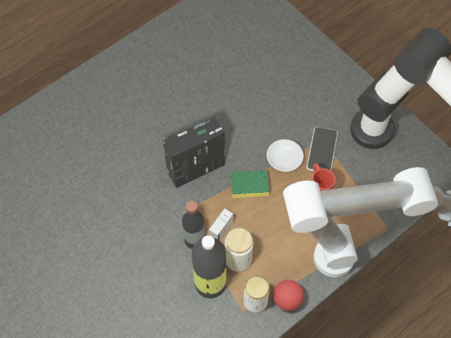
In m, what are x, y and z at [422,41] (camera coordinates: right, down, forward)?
(0.492, -0.317, 1.901)

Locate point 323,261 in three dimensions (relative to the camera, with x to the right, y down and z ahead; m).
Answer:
(0.274, 0.259, 2.126)

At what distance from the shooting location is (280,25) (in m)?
2.55

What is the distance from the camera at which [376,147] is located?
2319mm

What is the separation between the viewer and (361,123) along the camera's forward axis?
7.596 feet

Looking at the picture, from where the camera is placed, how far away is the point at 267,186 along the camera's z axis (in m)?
2.24

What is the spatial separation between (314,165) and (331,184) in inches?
2.95

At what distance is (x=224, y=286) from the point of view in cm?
209.8

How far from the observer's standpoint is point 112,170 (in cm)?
229.9

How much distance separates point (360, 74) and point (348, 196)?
759 millimetres

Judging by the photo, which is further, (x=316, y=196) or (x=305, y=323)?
(x=305, y=323)

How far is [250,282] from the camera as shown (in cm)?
200.7

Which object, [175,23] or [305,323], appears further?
[305,323]

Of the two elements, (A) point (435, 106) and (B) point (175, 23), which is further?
(A) point (435, 106)

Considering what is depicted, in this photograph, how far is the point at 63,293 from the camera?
2120 millimetres

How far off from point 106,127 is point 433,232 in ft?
4.43

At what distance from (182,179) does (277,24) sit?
0.67 meters

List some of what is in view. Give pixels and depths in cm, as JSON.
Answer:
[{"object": "bowl", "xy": [285, 155], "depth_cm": 231.7}, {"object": "bottle", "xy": [209, 267], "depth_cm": 190.2}]
